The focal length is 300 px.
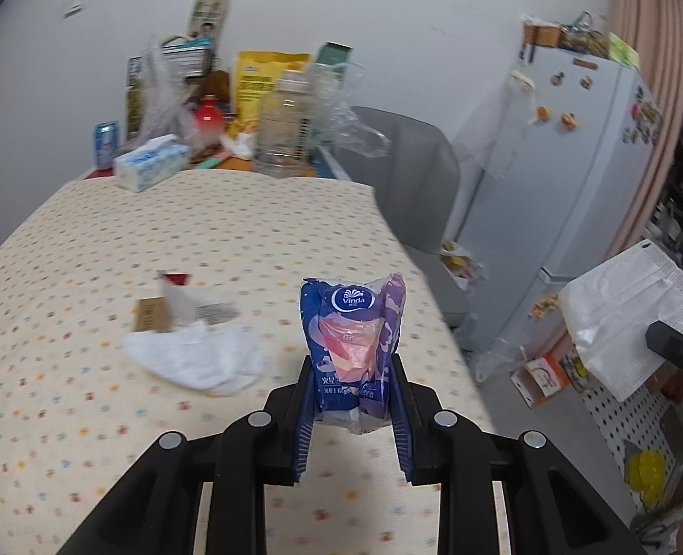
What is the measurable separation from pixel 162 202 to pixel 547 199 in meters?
1.137

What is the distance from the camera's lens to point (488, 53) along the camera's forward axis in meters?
0.842

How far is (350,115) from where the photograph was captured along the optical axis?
58.3 centimetres

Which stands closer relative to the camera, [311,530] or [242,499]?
[242,499]

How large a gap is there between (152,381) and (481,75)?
4.425 ft

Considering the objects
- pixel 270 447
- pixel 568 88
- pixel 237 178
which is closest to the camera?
pixel 270 447

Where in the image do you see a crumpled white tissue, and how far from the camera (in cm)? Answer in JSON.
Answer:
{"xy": [200, 356], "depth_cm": 18.9}

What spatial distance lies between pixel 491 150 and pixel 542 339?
35.36 inches

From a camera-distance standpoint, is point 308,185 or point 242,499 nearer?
point 242,499

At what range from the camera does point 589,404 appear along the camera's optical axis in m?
1.135

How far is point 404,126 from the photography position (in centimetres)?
97.1

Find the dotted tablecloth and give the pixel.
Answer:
(83, 278)

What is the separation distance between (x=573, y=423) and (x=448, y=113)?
157.0cm

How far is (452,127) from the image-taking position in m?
1.045

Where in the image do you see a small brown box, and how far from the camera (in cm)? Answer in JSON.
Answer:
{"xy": [149, 315], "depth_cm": 20.4}

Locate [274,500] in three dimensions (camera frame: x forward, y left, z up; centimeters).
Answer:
(14.9, 4.4, -14.2)

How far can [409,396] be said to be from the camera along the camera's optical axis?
0.089m

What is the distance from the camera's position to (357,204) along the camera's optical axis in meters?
0.545

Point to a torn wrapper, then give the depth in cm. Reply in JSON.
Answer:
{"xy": [195, 303], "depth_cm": 22.6}

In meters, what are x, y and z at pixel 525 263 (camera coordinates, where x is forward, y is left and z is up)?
(0.991, -0.700, 0.061)

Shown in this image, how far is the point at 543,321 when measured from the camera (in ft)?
3.495

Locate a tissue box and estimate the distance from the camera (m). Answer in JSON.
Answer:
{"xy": [151, 164], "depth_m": 0.432}

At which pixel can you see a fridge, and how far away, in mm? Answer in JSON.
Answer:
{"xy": [570, 161], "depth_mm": 747}
